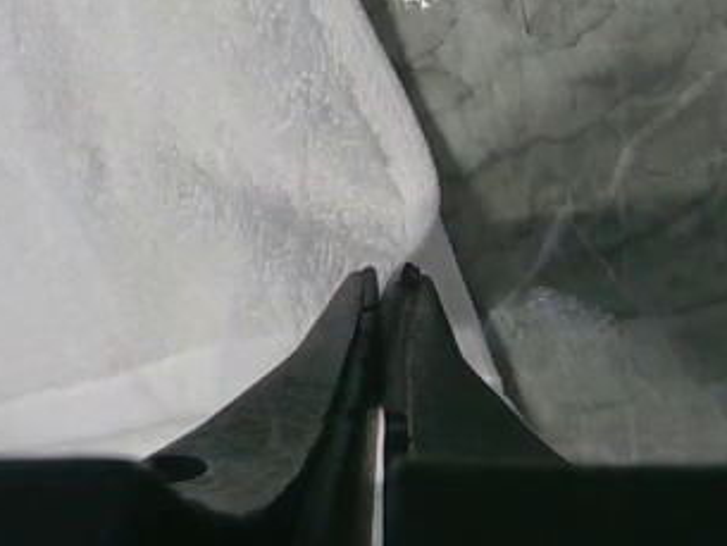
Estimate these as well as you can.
Question: Looking at this photo, what's the depth of the point at (x=516, y=354)? Answer in inches.
Answer: Around 6.3 inches.

Question: Looking at this photo, what's the depth of the point at (x=3, y=301)? Answer in inches.
Answer: Around 10.3 inches.

Question: Looking at this photo, what's the depth of the point at (x=711, y=404)? Answer in inches.
Answer: Around 5.5 inches.

Question: Looking at this photo, what's the depth of the point at (x=144, y=242)? Answer in inches.
Answer: Around 8.1 inches.

Question: Looking at this photo, what's the depth of the point at (x=182, y=284)? Answer in inches.
Answer: Around 8.0 inches.

Question: Looking at this photo, what's the depth of the point at (x=570, y=263)? Answer in inches.
Answer: Around 5.7 inches.

